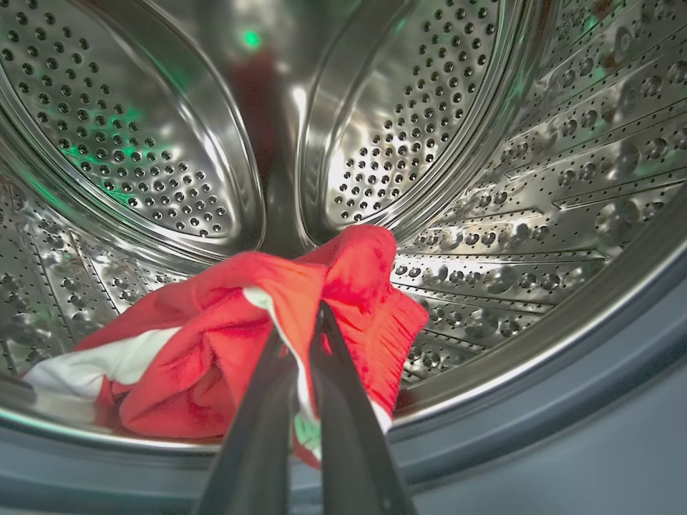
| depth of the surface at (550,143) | 12.4 inches |
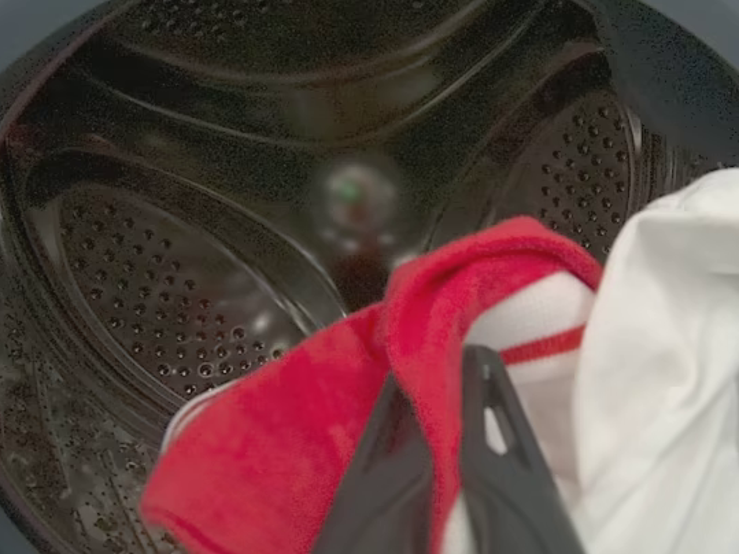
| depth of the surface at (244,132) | 17.1 inches |
